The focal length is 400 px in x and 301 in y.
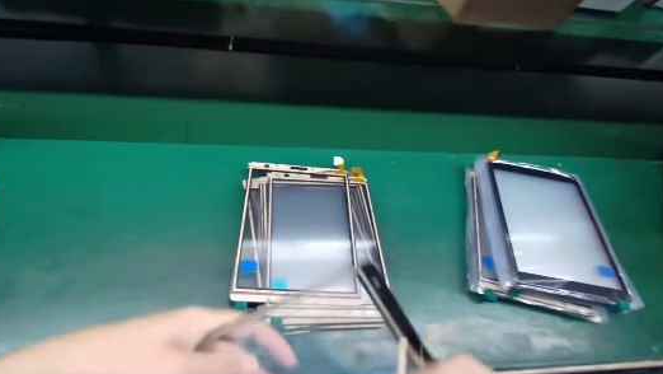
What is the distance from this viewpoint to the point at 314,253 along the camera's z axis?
1.373 ft

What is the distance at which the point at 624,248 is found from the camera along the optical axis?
553 millimetres

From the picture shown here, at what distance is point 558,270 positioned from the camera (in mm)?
444

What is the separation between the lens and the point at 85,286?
1.207ft

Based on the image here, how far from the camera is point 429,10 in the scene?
103.3 centimetres

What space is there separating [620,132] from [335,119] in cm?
54.0

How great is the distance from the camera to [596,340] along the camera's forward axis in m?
0.450

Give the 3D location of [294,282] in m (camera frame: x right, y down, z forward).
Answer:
(-0.037, 0.117, 0.392)

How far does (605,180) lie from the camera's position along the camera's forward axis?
0.647 meters

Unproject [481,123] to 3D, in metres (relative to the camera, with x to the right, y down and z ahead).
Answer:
(0.262, -0.151, 0.729)

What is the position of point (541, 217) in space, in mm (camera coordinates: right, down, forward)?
(238, 43, 493)

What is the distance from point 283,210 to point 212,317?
205mm

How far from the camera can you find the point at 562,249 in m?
0.466

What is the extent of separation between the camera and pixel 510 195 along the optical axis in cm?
50.5
